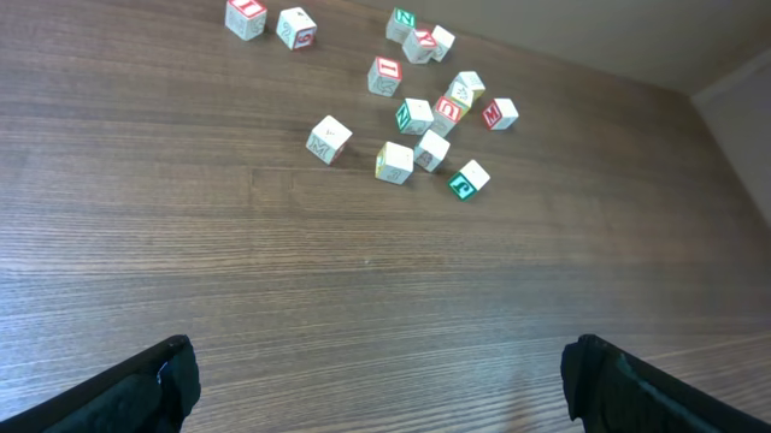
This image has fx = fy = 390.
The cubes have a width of 4 centimeters.
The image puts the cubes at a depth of 43 centimeters.
